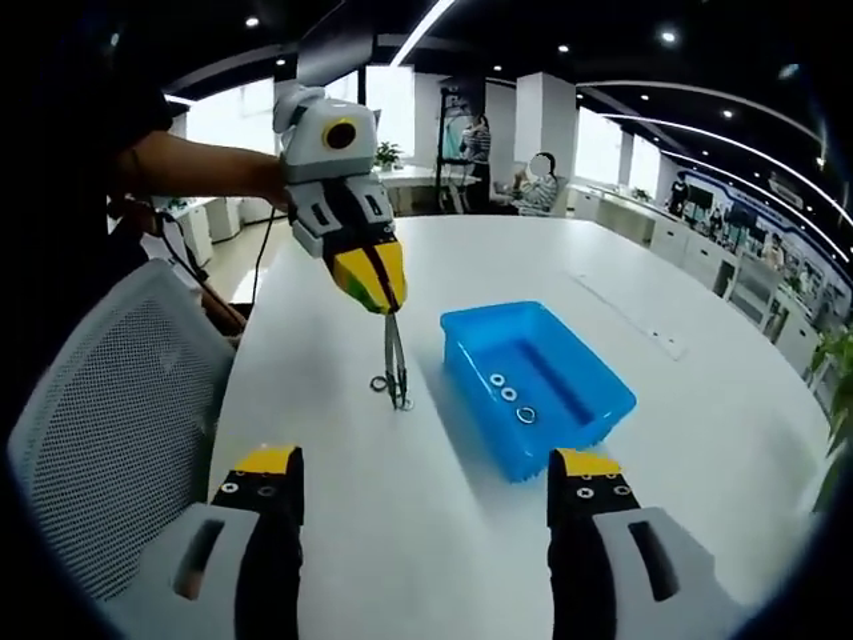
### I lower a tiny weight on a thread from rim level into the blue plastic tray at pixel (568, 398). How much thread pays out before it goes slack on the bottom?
Approximately 4.9 cm

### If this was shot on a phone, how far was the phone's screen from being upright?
Approximately 34°

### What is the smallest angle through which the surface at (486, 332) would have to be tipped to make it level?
Approximately 82°

